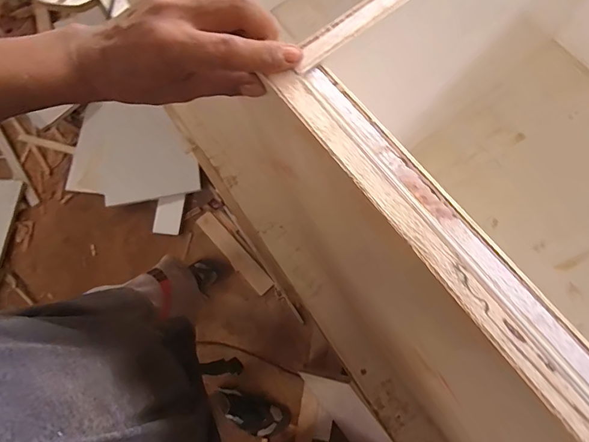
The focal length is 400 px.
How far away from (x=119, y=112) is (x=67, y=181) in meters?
0.32

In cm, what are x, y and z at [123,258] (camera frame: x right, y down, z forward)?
(-59.7, 13.1, 139.4)

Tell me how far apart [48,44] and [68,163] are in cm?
140.3

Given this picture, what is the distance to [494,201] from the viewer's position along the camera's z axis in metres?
0.60

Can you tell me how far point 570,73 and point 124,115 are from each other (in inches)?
50.78

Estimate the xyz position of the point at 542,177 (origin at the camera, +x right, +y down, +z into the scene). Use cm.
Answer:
(37.7, -6.6, 60.7)

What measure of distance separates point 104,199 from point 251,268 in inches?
22.72

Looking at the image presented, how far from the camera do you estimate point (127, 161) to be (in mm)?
1408

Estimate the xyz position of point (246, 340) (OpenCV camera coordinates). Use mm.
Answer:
(-158, 391, 1301)

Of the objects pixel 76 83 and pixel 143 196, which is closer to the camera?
pixel 76 83

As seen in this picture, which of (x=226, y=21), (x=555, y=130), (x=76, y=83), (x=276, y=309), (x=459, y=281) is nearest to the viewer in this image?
(x=459, y=281)

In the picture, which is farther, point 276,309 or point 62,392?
point 276,309

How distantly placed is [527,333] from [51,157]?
5.593 feet

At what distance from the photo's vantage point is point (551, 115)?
0.64 m

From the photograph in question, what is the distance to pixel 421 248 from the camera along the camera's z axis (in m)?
0.22

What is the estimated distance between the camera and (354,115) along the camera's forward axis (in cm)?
24.5

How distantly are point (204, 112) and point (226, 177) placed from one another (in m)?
0.10

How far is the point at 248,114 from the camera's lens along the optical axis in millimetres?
622

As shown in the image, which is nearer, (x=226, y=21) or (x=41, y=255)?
(x=226, y=21)

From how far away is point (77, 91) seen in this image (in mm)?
275

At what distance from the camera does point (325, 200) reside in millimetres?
605

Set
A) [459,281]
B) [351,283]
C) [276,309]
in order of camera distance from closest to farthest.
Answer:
1. [459,281]
2. [351,283]
3. [276,309]

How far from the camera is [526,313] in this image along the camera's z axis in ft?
0.67
